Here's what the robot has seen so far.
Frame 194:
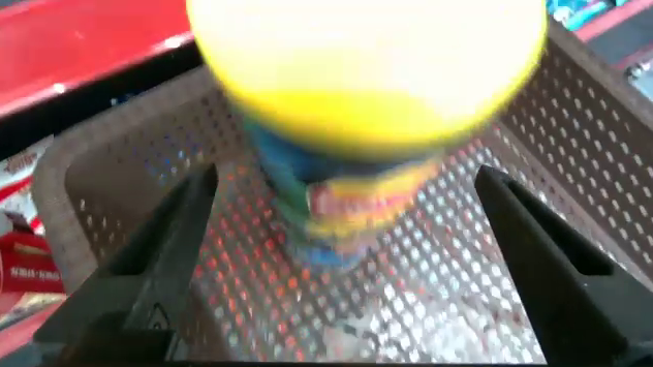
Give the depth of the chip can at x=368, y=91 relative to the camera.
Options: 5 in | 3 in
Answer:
3 in
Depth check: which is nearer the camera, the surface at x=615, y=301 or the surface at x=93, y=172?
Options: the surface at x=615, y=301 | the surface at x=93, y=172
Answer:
the surface at x=615, y=301
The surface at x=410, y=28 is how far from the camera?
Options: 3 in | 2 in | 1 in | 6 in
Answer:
3 in
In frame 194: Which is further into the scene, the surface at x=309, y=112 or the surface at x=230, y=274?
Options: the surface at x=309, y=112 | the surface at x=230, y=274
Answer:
the surface at x=230, y=274
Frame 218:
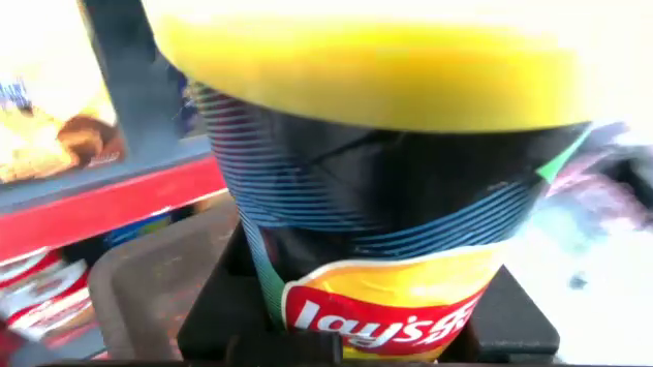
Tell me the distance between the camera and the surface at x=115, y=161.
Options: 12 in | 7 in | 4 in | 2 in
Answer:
12 in
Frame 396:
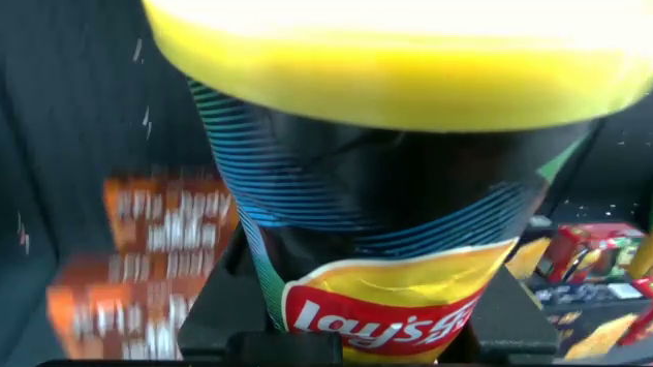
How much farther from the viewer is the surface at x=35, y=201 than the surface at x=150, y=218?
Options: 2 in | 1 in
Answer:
2 in
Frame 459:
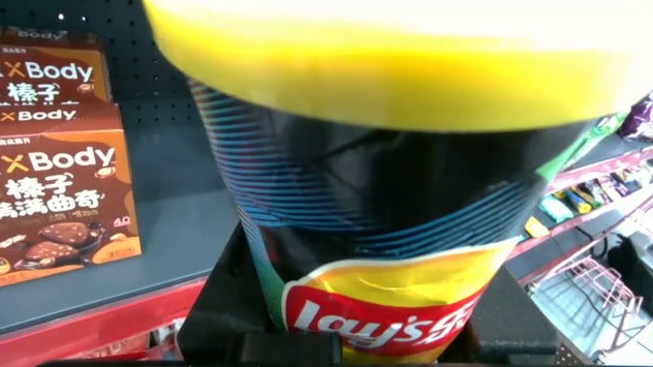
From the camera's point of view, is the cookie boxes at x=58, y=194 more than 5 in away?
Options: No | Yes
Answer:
Yes
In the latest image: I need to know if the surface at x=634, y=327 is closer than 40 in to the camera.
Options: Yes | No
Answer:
No
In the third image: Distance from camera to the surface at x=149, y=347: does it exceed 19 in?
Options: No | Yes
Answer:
No
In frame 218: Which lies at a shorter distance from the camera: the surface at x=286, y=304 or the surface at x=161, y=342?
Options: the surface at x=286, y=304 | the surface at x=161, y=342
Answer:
the surface at x=286, y=304
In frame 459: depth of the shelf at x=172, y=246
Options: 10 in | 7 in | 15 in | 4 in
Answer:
15 in
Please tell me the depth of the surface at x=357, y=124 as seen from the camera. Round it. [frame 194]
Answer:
3 in
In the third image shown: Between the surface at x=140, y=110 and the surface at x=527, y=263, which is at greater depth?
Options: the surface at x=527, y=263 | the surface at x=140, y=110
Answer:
the surface at x=527, y=263
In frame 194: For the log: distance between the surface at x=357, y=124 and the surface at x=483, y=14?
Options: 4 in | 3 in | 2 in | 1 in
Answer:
2 in
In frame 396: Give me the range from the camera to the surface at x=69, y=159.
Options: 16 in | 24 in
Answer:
16 in
